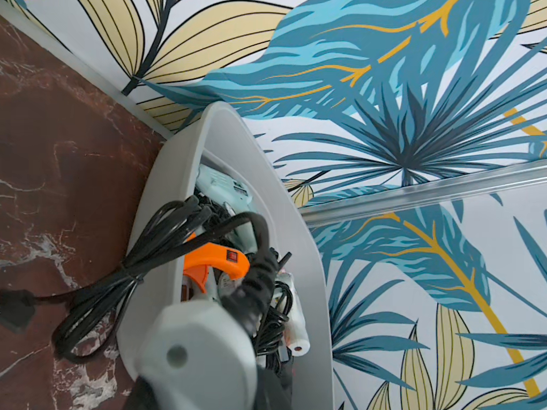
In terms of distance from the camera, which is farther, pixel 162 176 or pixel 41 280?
pixel 162 176

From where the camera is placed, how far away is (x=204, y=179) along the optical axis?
43.9cm

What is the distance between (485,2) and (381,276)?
51.9 centimetres

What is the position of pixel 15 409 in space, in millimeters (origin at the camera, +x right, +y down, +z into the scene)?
(-176, 132, 226)

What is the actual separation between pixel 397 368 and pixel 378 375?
37 mm

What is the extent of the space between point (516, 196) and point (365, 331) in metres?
0.363

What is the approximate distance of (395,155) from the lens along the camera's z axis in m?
0.668

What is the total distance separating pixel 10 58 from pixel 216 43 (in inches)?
7.87

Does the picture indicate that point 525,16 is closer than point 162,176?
No

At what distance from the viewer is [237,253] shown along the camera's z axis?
1.277 feet

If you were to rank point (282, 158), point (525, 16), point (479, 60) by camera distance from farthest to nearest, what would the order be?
point (282, 158) > point (479, 60) > point (525, 16)

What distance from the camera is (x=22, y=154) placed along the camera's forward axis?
0.832ft

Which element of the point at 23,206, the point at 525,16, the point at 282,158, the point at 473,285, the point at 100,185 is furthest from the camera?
the point at 473,285

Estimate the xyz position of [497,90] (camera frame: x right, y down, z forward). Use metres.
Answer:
(0.285, -0.144, 0.530)

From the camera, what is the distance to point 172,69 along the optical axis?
1.294ft

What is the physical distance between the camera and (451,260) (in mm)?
762

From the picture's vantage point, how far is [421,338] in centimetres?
74.2

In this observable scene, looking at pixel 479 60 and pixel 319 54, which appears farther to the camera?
pixel 479 60

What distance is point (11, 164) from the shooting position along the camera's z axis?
24.4 centimetres

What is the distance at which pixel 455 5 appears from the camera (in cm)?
38.6

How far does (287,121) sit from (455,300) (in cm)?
45.8

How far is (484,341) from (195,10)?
0.689m

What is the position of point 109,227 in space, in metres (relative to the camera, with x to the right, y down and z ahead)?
(-0.163, 0.021, 0.334)
